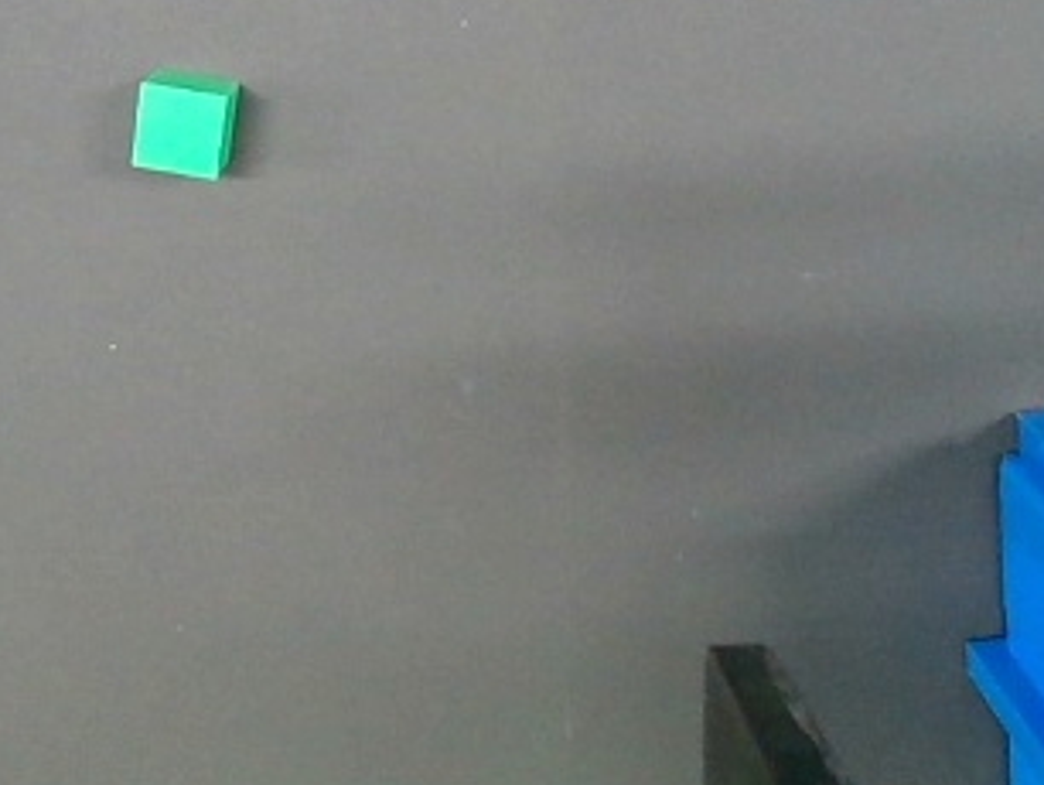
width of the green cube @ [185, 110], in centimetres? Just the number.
3.9

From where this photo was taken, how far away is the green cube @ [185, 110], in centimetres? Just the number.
53.1

